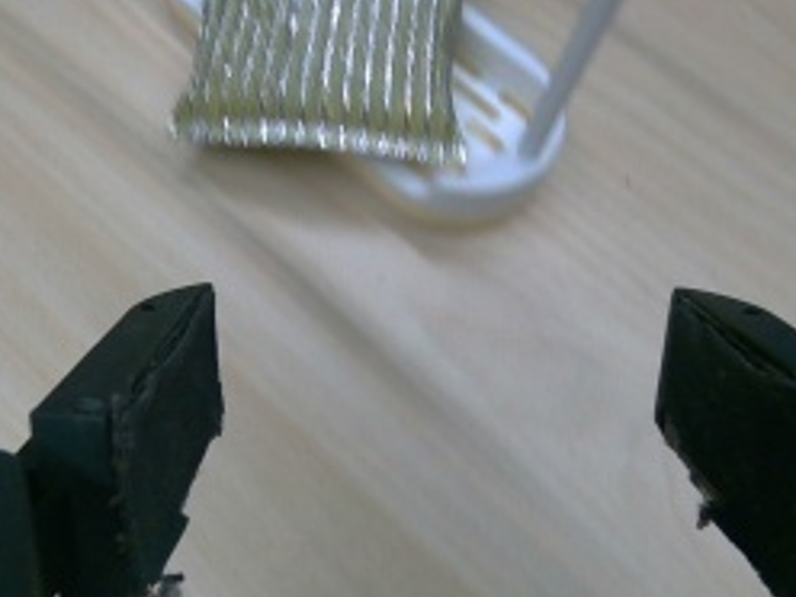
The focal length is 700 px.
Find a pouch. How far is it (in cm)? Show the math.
Pixel: (328, 24)
Endpoints: (199, 28), (453, 35)
Size in pixels = sqrt((453 - 199)^2 + (35 - 28)^2) = 254 px
Real size ≈ 8.5 cm
Distance = focal length * real size / size in pixels = 700 * 8.5 / 254 = 23.4 cm
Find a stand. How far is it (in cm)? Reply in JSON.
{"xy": [483, 94], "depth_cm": 24.5}
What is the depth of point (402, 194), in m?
0.23
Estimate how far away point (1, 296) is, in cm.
21.7
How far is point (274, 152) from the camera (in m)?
0.24
